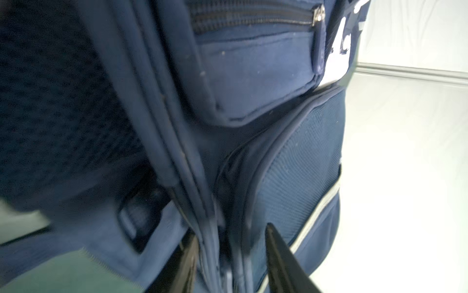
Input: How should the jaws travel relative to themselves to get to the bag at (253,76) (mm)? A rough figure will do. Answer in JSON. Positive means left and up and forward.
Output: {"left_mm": -10, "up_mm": 80, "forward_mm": 13}
